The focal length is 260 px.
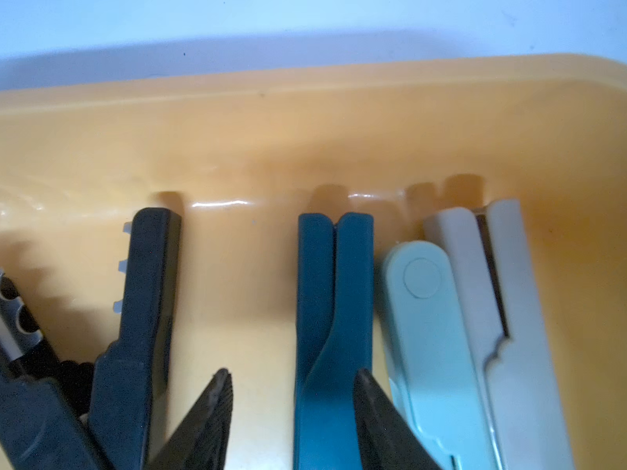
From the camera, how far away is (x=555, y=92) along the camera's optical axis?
9.2 centimetres

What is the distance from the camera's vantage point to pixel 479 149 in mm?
119

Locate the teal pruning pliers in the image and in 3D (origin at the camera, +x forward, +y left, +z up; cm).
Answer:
(334, 305), at (11.5, -0.9, -2.8)

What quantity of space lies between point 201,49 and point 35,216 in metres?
0.13

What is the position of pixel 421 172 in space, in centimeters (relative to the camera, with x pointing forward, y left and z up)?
(13.6, -5.3, 2.9)

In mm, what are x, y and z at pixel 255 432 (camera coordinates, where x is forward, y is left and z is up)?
(132, 30, -93)

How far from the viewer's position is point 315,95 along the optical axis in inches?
3.27

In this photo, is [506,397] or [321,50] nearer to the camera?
[506,397]

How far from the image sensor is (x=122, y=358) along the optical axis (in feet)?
0.35

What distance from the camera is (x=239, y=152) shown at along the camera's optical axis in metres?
0.11

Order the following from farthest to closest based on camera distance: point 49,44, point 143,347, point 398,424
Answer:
point 49,44 > point 143,347 > point 398,424

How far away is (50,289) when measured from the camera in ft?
0.43

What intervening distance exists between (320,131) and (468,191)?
9.1 cm

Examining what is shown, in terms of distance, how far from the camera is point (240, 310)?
137 millimetres

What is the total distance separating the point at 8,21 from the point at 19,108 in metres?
0.15

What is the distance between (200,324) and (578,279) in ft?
0.59

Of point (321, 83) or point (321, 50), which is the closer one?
point (321, 83)

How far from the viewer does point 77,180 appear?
112mm
